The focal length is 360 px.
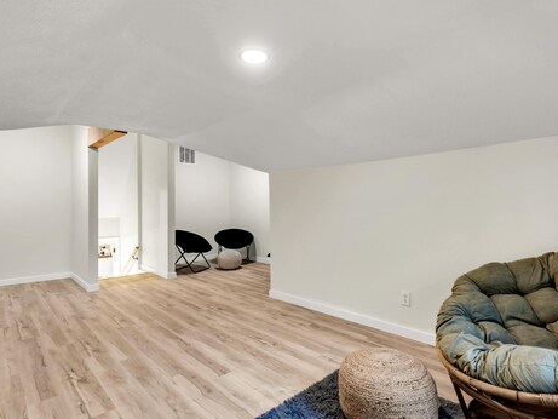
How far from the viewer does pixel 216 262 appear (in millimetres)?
6896

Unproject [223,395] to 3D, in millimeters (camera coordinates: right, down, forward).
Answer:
(-324, 1079, 2148)

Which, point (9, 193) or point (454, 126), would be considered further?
point (9, 193)

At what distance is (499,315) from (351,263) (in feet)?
4.90

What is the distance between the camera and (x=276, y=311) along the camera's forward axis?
375 centimetres

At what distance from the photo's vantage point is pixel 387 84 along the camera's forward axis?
1952mm

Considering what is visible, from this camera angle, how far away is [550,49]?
1504mm

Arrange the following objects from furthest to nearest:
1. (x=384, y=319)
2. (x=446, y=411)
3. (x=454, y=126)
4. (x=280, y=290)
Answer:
(x=280, y=290)
(x=384, y=319)
(x=454, y=126)
(x=446, y=411)

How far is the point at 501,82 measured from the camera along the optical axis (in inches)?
70.0

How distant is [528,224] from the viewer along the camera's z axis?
230cm

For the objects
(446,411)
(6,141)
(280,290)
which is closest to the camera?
(446,411)

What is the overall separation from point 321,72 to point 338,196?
172 centimetres

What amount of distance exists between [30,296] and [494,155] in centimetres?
527

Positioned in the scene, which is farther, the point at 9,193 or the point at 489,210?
the point at 9,193

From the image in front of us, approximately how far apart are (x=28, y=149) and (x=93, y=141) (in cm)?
162

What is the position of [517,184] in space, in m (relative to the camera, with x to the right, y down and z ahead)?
(1.58, -0.17, 2.33)

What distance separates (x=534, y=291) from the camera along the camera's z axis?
203 cm

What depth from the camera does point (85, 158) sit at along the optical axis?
15.7 ft

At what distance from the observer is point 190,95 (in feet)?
7.51

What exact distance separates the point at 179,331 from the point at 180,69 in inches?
90.2

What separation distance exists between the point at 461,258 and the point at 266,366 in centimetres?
159

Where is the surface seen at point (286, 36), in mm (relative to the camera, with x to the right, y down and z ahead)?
(34, -804, 1619)

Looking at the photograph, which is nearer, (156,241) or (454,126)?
(454,126)
